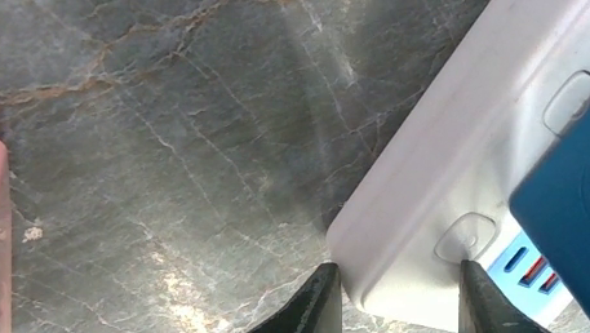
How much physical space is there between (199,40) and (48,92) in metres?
0.031

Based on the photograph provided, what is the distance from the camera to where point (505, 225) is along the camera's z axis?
0.449 ft

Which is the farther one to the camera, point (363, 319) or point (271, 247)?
point (363, 319)

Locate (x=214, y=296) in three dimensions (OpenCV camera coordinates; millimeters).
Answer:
(-22, 37, 165)

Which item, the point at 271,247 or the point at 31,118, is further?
the point at 271,247

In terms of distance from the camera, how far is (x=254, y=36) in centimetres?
12.6

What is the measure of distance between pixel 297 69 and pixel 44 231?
0.069m

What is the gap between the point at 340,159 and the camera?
0.491 ft

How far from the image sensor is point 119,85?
12.6 cm

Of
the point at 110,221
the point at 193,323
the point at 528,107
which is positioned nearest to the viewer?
the point at 528,107

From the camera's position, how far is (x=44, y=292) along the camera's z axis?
150mm

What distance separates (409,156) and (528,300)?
2.41 inches

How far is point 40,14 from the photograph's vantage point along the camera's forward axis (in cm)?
11.5

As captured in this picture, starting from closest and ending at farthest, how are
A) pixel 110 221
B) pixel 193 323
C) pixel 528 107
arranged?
pixel 528 107 → pixel 110 221 → pixel 193 323

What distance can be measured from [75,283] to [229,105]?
0.061 m

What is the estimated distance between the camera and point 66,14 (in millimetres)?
116

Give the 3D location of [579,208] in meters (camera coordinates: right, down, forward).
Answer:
(0.062, 0.009, 0.114)

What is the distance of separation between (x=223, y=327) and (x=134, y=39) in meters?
0.091

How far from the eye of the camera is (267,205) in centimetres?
15.2

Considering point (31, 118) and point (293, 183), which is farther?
point (293, 183)

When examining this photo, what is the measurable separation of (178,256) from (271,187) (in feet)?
0.100

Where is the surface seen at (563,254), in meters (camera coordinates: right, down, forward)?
(0.059, 0.019, 0.114)

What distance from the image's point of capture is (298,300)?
0.372ft
